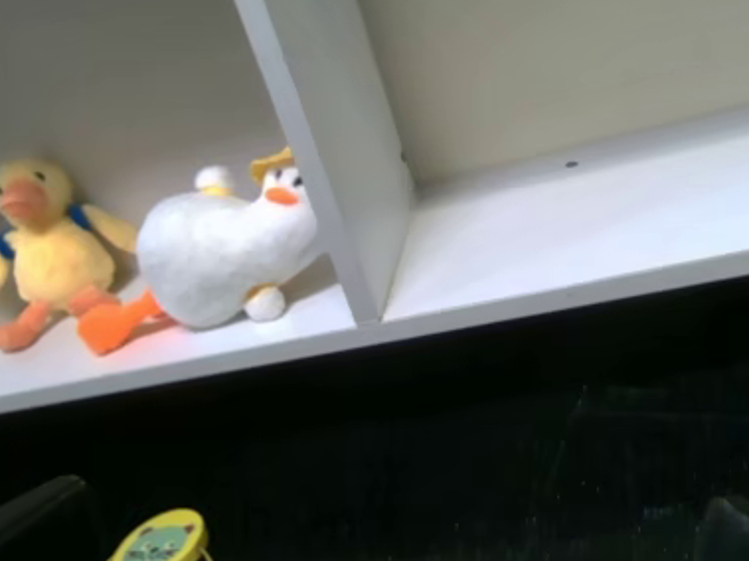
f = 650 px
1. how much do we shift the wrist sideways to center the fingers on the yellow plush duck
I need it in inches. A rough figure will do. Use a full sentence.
With respect to the gripper tips, the lateral displacement of the yellow plush duck is 10 inches to the left.
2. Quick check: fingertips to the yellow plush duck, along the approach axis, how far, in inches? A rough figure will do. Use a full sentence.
Only counting the approach direction, the yellow plush duck is forward of the fingertip plane by 13 inches.
